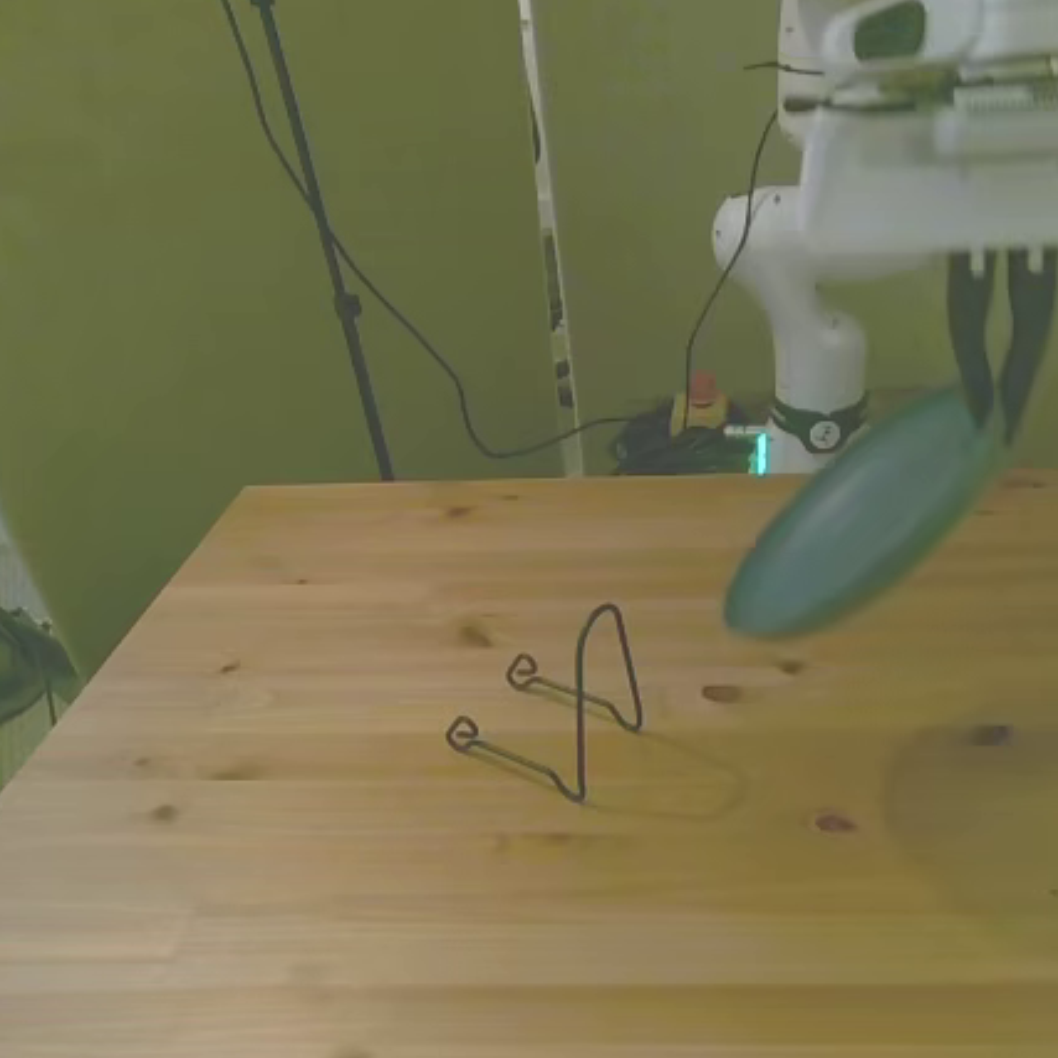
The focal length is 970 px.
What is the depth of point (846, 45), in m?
0.42
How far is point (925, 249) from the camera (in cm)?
46.1
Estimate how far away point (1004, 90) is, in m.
0.42
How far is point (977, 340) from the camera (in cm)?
47.9
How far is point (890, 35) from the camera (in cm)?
41.7
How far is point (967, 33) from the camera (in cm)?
40.6
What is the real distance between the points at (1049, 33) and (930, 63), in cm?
4.8
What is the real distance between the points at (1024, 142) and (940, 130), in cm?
3.8
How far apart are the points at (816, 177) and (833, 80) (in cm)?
4.1
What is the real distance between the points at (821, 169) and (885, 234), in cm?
4.3
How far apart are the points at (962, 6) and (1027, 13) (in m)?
0.03
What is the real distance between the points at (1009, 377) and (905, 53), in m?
0.16
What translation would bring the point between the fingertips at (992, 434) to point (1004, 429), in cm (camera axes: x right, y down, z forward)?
0.2, -0.1, -1.2
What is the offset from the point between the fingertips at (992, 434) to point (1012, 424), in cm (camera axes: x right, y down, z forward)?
0.6, -0.3, -1.4
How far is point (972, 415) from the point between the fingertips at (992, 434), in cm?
2.0
